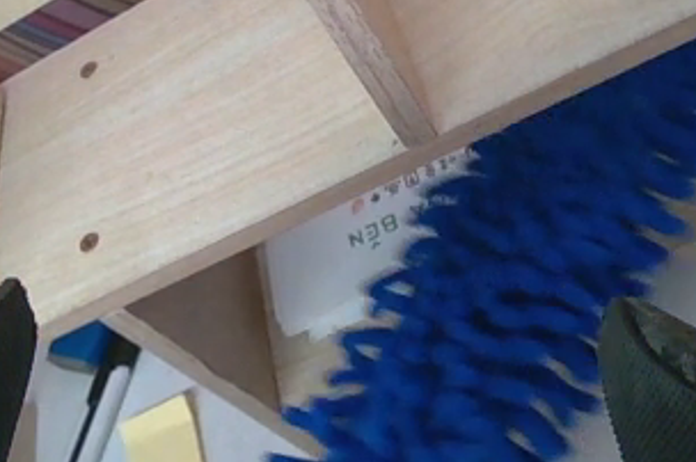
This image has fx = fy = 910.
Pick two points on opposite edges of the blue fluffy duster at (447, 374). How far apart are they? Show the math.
True size ≈ 7.5 cm
Opposite edges: (361, 331), (564, 433)
Size in the image = √((564 − 361)² + (433 − 331)²) = 227 px
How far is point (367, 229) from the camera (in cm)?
42.3
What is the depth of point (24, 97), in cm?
40.8
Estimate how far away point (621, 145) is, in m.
0.302
